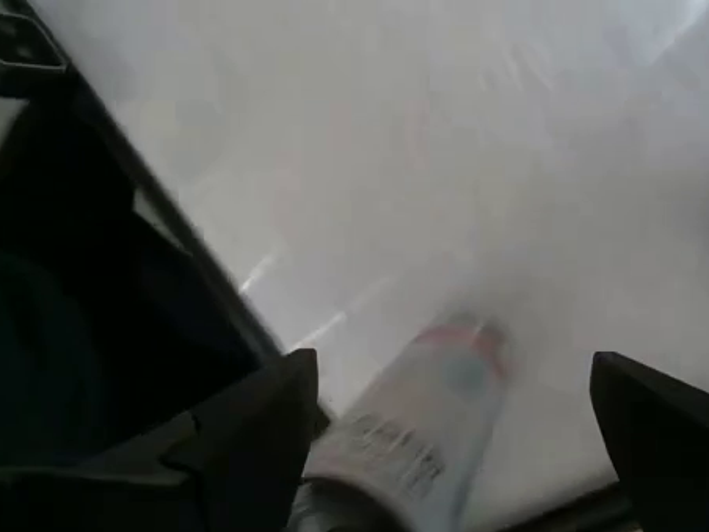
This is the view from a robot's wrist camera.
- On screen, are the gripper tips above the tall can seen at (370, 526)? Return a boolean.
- True
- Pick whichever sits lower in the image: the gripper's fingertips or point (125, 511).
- Point (125, 511)
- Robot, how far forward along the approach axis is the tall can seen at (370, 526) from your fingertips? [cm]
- 1.7 cm
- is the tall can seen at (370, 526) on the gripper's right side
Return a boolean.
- False
